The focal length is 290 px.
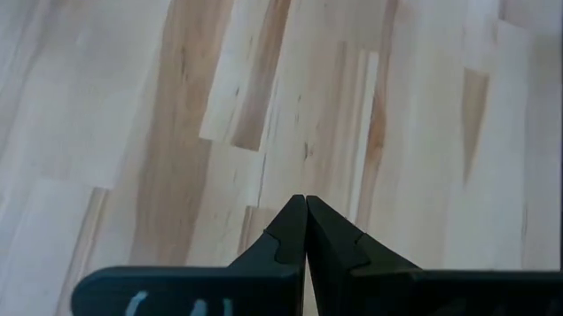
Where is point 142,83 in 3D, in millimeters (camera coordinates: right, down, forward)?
(-97, -52, 199)

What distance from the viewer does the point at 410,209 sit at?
24.1 centimetres

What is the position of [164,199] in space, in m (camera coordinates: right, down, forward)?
(-0.079, 0.028, 0.192)

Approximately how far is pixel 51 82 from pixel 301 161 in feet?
0.58

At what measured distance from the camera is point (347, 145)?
0.768ft

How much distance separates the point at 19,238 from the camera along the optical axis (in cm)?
16.9

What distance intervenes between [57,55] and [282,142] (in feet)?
0.53

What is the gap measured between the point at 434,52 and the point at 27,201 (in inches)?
13.42

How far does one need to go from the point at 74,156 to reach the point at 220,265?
0.387 ft

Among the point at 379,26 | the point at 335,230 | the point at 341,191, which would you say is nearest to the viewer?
the point at 335,230

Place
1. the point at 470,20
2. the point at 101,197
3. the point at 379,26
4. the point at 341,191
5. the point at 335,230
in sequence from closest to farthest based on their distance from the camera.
1. the point at 335,230
2. the point at 101,197
3. the point at 341,191
4. the point at 379,26
5. the point at 470,20

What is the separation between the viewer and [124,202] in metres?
0.19

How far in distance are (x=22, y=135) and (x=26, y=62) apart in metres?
0.05

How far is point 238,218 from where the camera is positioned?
0.20 meters

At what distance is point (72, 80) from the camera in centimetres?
18.8

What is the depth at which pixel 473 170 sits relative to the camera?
26.5 centimetres

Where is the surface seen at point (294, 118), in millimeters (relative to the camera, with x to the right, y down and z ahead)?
(10, -31, 225)

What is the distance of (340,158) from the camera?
9.08 inches

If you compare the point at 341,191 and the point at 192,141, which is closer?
the point at 192,141

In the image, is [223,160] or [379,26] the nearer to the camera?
[223,160]

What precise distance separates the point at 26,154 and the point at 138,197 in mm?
70

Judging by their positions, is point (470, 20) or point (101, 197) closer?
point (101, 197)

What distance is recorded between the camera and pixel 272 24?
0.761 feet
